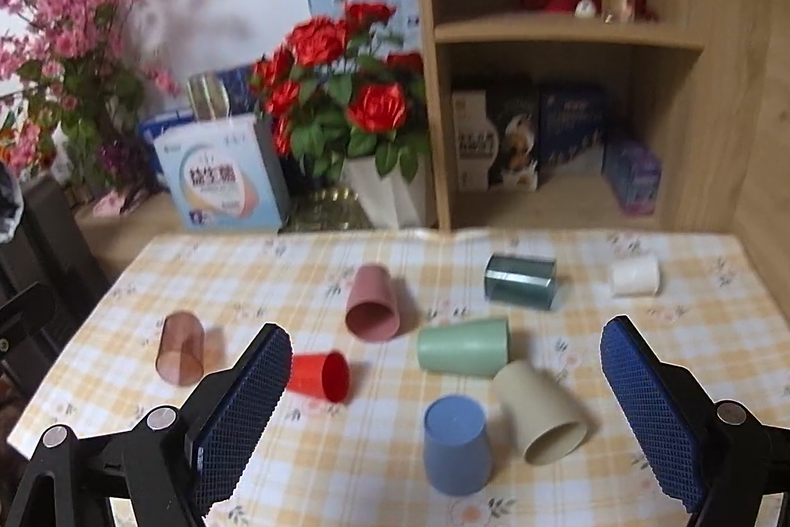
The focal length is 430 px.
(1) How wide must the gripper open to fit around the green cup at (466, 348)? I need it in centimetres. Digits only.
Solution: 6.3
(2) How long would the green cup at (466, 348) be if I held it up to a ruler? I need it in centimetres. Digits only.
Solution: 10.6
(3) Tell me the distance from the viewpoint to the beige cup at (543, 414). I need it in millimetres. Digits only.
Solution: 374
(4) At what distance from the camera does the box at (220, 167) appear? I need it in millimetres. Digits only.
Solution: 807
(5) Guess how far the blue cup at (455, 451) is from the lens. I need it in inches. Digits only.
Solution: 12.7
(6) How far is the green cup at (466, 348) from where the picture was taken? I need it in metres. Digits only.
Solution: 0.469
